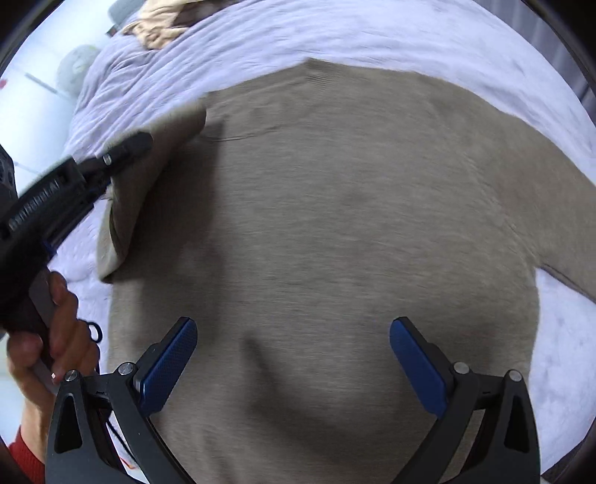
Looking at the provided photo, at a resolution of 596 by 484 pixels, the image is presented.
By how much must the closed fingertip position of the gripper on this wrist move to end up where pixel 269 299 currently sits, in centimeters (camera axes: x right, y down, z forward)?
(-1.7, -0.5, 2.7)

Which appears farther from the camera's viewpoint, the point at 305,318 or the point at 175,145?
the point at 175,145

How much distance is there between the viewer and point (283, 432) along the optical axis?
0.408 feet

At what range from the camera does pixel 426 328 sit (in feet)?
0.389

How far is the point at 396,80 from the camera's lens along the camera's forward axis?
0.157m

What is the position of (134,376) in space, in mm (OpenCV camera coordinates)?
(-58, 45, 60)

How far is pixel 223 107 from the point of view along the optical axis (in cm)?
21.4

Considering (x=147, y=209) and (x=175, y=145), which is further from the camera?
(x=147, y=209)

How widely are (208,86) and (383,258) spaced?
30.1 cm

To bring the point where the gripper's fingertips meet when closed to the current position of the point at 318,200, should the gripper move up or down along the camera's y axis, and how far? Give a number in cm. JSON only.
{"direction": "up", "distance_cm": 7.5}

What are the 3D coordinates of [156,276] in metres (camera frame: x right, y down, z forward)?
(-0.132, 0.022, 0.196)

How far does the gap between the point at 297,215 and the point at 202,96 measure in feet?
0.742

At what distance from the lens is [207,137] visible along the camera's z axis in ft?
0.689

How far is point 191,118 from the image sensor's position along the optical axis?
0.587 ft

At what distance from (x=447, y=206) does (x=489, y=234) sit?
0.039 metres

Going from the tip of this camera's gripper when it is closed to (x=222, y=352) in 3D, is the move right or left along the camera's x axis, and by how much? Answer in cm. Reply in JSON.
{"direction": "left", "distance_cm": 5.4}

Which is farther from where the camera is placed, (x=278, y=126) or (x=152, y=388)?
(x=278, y=126)

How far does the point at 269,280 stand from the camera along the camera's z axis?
6.28 inches

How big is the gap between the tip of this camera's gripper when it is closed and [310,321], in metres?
0.019

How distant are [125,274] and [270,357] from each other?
0.199 metres

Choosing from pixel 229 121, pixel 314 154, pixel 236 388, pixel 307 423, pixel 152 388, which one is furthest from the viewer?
pixel 229 121

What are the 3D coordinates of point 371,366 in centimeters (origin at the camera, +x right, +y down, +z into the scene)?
(4.9, 6.9, 12.3)

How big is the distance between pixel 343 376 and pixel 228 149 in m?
0.212

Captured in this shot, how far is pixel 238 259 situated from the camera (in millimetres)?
171

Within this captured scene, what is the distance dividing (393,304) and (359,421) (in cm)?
8.0

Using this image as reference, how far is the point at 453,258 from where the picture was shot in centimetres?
12.3

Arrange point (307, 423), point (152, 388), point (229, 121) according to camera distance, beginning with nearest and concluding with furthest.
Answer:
point (152, 388)
point (307, 423)
point (229, 121)
